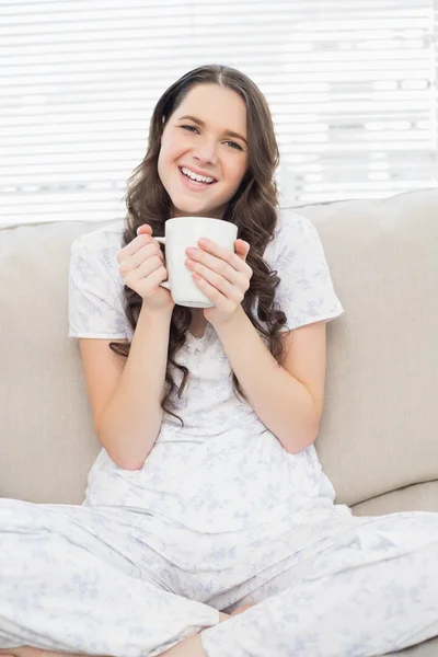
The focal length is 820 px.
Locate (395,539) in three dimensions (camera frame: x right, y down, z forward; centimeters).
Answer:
(22, 27, 104)

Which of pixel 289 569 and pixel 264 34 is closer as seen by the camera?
pixel 289 569

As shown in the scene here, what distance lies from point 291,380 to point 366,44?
1.16 m

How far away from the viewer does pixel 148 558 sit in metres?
1.25

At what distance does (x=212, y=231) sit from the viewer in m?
1.09

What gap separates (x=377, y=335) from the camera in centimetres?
145

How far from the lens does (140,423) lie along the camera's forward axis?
1.33m

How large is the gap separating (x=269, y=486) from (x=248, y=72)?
123 centimetres

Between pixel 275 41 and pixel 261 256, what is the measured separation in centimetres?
92

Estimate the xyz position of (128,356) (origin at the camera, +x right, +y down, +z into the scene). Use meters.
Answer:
(-0.15, 0.05, 1.38)

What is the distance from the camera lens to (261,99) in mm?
1440

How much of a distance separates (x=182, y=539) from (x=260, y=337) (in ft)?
1.11

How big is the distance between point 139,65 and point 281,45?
375mm

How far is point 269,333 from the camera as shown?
140cm

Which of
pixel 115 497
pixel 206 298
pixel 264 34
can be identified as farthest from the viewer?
pixel 264 34

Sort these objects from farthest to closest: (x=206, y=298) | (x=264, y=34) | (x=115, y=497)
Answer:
(x=264, y=34) → (x=115, y=497) → (x=206, y=298)

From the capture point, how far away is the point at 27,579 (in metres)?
1.03

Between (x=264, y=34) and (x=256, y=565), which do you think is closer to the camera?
(x=256, y=565)

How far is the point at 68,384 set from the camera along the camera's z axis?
57.4 inches

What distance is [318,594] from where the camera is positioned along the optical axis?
1016mm

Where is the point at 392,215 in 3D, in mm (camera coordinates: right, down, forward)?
(321, -209, 1517)

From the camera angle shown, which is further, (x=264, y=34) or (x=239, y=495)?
(x=264, y=34)

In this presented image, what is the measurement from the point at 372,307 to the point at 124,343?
1.45 ft
